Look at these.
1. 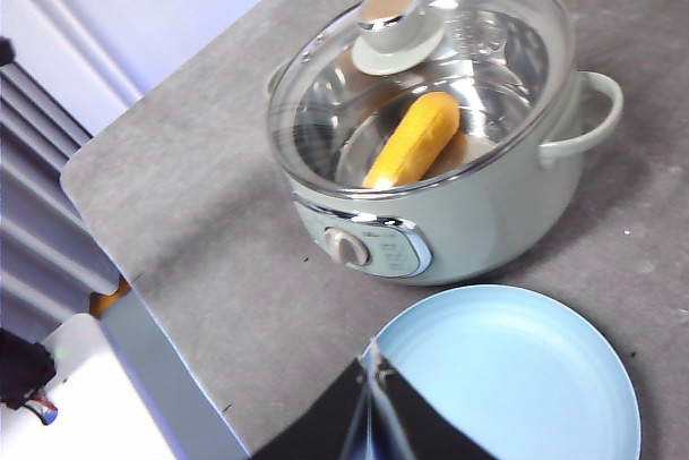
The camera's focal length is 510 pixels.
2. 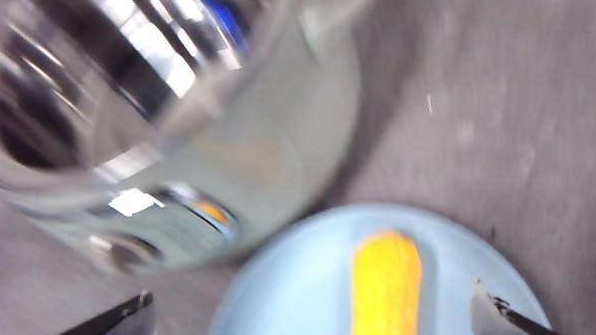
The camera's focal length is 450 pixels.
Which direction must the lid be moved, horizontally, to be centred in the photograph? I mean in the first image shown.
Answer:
Left
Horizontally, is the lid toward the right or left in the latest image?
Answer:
Left
